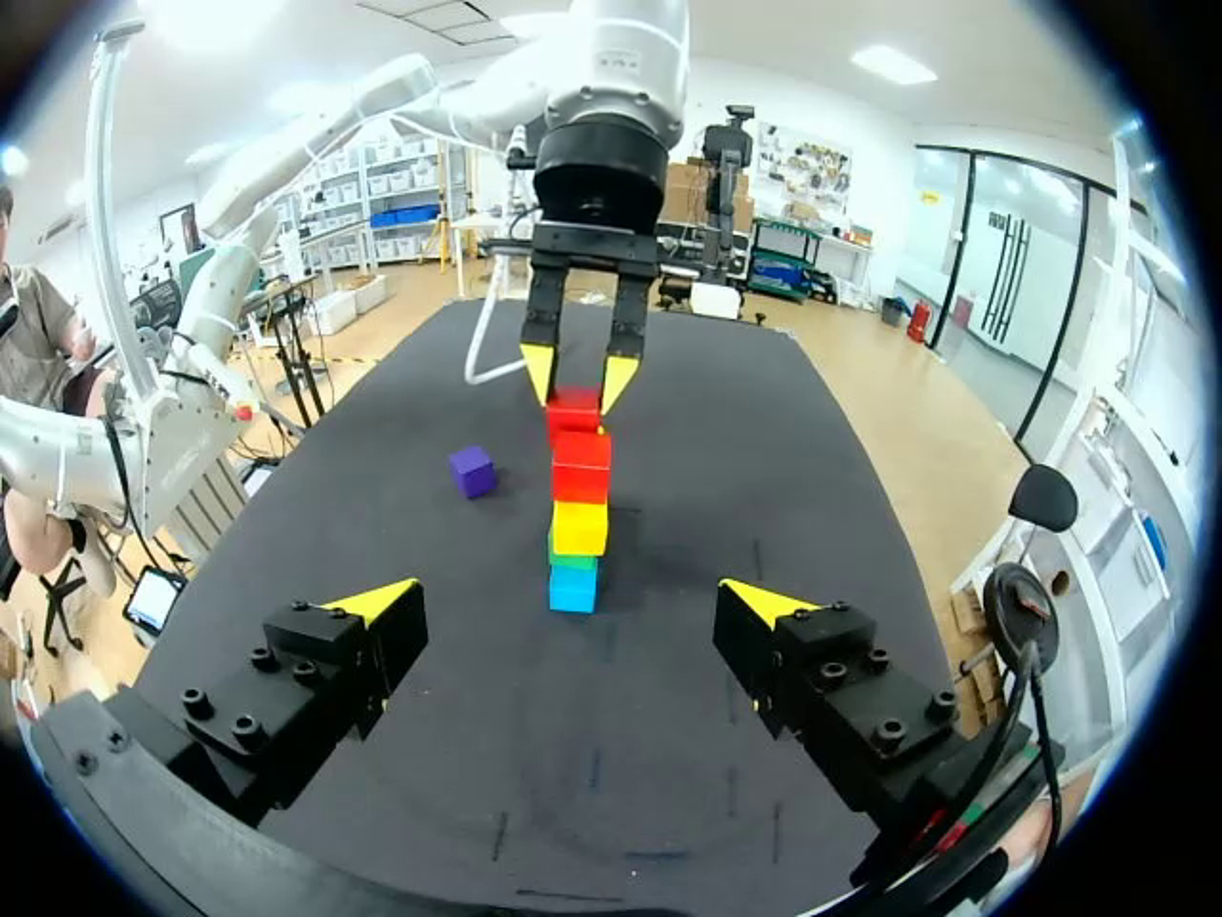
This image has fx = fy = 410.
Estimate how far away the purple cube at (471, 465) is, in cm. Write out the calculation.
Real size ≈ 4.2 cm
Edge pixels: (463, 449), (484, 492)
Size in pixels = sqrt((484 - 463)^2 + (492 - 449)^2) = 48 px
Depth = focal length * real size / size in pixels = 410 * 4.2 / 48 = 35.9 cm
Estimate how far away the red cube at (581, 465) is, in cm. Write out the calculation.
Real size ≈ 3.8 cm
Edge pixels: (579, 501), (584, 432)
Size in pixels = sqrt((584 - 579)^2 + (501 - 432)^2) = 69 px
Depth = focal length * real size / size in pixels = 410 * 3.8 / 69 = 22.6 cm
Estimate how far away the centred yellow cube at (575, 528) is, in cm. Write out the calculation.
Real size ≈ 3.1 cm
Edge pixels: (552, 528), (606, 528)
Size in pixels = 606 - 552 = 54 px
Depth = focal length * real size / size in pixels = 410 * 3.1 / 54 = 23.5 cm
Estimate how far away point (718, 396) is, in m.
0.493
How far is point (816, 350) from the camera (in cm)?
240.5
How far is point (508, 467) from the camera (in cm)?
38.1
